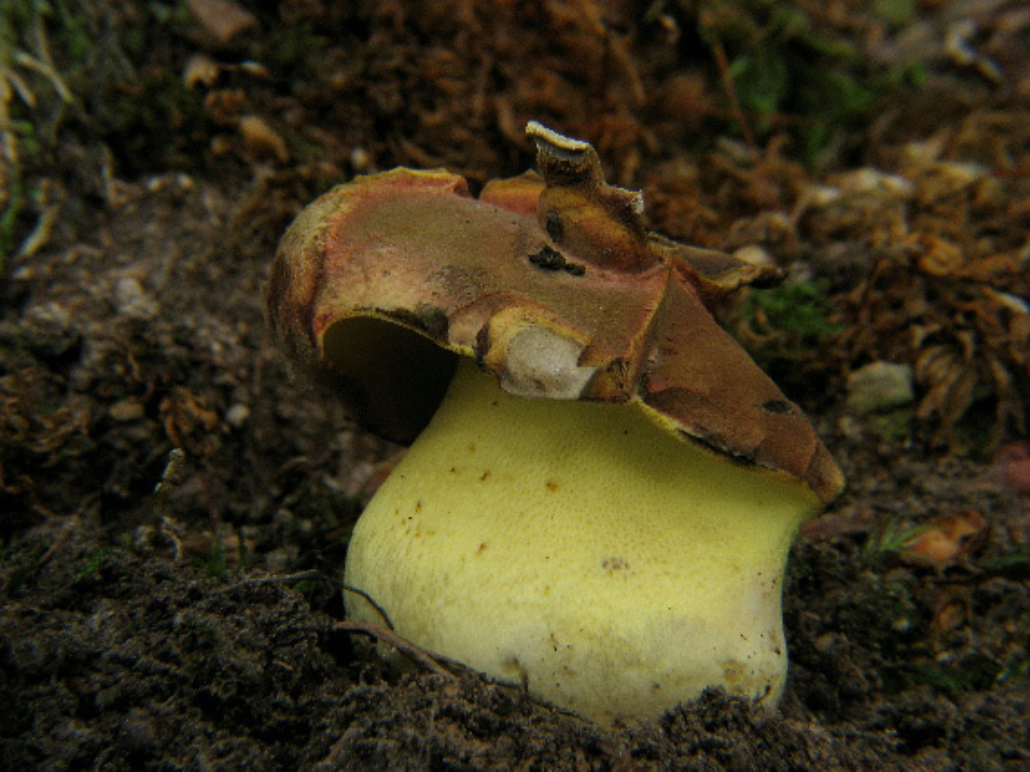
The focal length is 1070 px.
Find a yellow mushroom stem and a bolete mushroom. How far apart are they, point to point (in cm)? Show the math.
Yellow mushroom stem: at (582, 554), depth ≈ 14.6 cm
Bolete mushroom: at (555, 433), depth ≈ 15.5 cm
Offset in the image plane ≈ 1.7 cm
Depth offset = 15.5 - 14.6 = 0.9 cm
Distance = √(offset in the image plane² + depth offset²) = √(1.7² + 0.9²) = 1.9 cm
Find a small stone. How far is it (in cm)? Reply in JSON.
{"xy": [880, 387], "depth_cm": 22.9}
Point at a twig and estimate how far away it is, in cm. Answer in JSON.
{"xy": [396, 644], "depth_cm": 14.8}
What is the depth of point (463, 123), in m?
0.25
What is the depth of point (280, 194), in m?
0.23
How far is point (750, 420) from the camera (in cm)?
14.2
